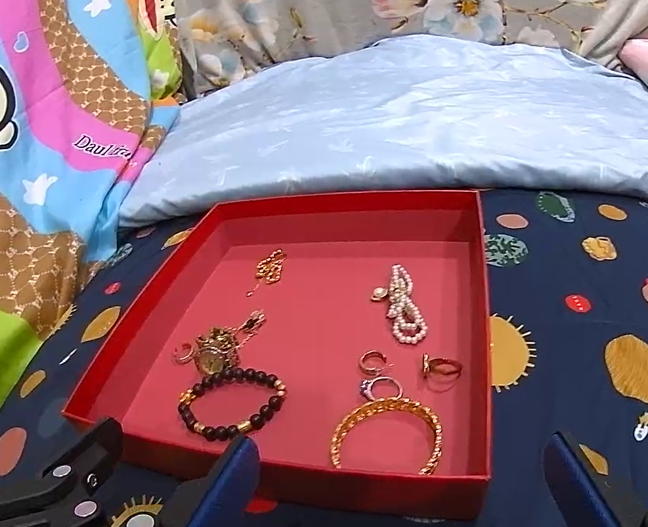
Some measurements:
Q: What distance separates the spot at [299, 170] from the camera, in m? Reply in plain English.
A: From the viewpoint of this photo, the spot at [299, 170] is 0.454 metres away.
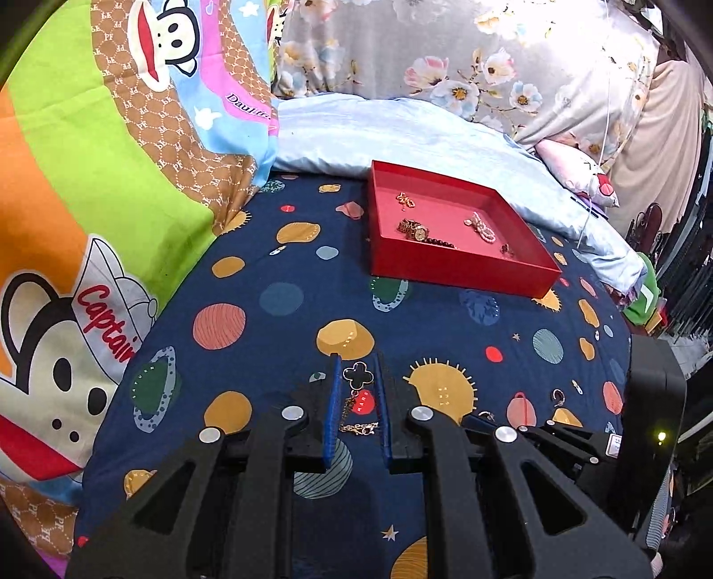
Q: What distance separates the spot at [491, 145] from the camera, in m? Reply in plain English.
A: From the viewpoint of this photo, the spot at [491, 145] is 0.897 metres away.
